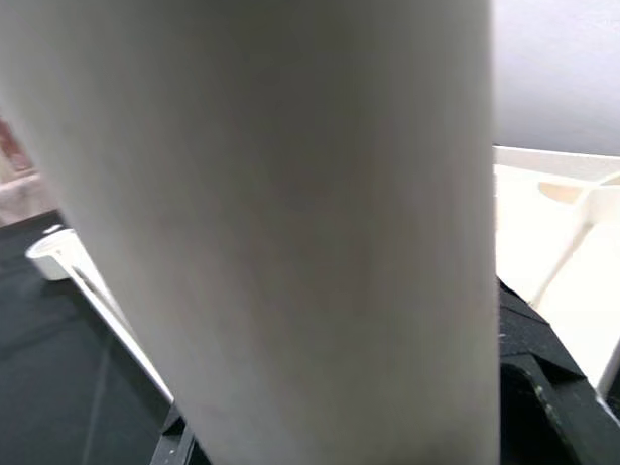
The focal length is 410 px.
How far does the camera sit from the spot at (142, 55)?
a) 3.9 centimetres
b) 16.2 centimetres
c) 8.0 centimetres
a
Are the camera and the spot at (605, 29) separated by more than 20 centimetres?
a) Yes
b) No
a
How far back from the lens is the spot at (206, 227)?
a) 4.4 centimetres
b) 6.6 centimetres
a
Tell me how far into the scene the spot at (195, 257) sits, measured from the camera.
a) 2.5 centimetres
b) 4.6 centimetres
b
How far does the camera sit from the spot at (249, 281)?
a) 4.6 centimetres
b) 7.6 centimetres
a
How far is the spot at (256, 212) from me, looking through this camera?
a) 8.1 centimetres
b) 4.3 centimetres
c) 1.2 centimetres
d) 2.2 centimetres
b
